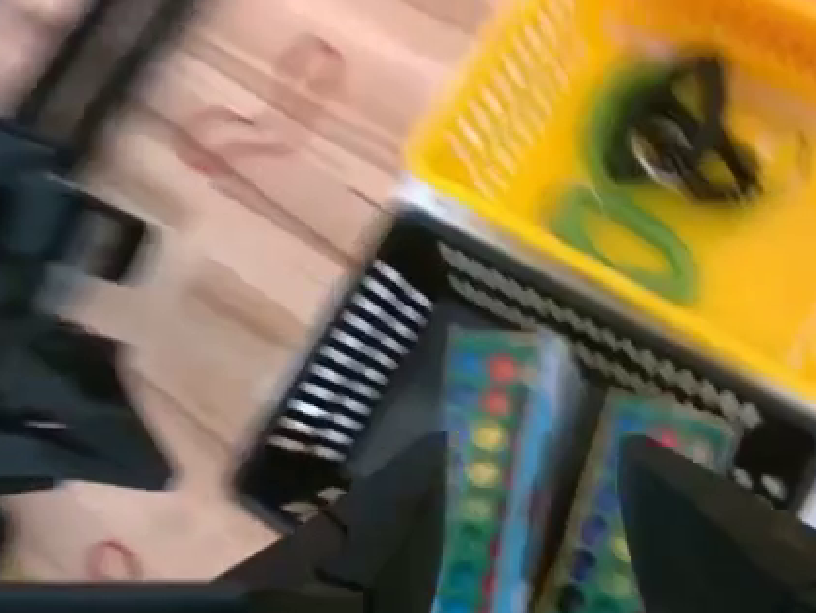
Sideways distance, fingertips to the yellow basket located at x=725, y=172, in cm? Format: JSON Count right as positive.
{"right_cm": 7.9}
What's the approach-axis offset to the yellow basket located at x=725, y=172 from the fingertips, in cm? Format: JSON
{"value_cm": 14.7}
